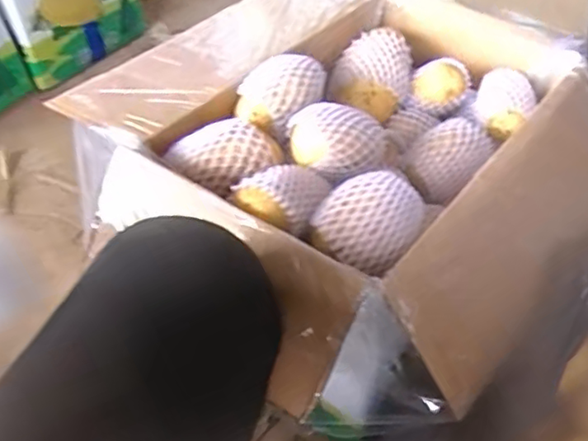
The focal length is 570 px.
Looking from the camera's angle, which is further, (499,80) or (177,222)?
(499,80)

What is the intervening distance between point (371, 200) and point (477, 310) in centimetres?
13.7

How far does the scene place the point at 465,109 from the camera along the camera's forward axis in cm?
73.0

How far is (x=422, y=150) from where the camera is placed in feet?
2.097

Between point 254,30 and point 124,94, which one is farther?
point 254,30

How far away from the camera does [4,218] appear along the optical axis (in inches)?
38.85

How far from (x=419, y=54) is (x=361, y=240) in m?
0.405

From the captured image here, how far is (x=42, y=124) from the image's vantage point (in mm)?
1173

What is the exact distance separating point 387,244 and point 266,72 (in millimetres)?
261

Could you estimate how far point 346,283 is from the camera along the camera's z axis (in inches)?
17.63

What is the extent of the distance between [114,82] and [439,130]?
0.369 meters

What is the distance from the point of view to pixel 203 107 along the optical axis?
0.632 meters

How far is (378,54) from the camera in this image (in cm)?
71.8

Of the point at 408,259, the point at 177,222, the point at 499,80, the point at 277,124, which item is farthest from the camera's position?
the point at 499,80

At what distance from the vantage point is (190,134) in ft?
1.964

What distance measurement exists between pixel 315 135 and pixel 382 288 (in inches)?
7.52

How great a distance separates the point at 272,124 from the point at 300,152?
0.069 meters

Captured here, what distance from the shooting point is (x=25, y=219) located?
992mm

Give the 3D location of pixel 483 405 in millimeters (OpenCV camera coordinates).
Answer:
(201, 196, 579)

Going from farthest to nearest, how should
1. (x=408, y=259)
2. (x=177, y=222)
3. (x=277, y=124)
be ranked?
(x=277, y=124)
(x=408, y=259)
(x=177, y=222)

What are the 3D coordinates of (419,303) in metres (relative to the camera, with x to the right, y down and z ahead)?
(0.106, 0.070, 0.469)

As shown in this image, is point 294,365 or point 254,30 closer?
point 294,365

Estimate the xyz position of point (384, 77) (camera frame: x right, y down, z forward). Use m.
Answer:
(0.113, -0.175, 0.707)
